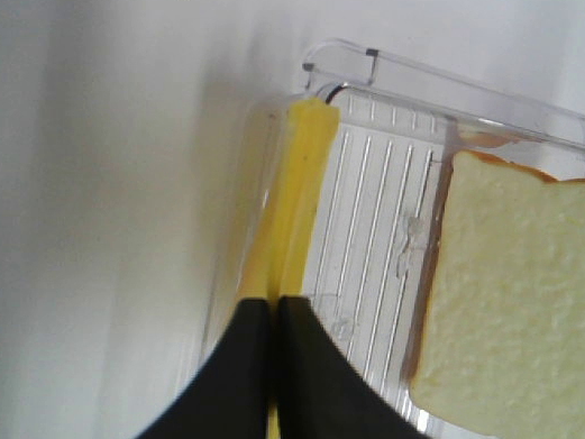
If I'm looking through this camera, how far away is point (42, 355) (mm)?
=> It's roughly 164 mm from the lens.
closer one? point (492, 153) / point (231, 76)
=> Point (231, 76) is closest.
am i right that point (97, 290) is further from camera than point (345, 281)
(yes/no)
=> No
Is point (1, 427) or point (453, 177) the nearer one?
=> Point (1, 427) is closest.
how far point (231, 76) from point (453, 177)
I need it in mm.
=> Just about 104 mm.
